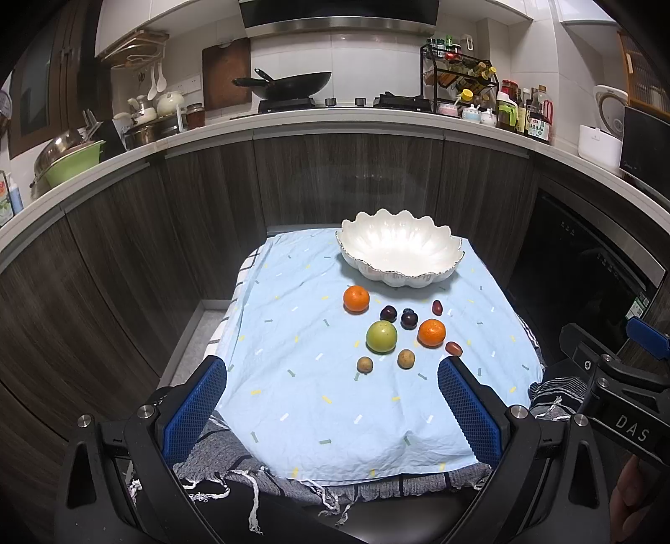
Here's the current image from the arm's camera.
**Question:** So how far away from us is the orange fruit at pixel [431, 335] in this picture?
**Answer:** 37.4 centimeters.

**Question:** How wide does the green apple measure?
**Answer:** 4.6 centimeters.

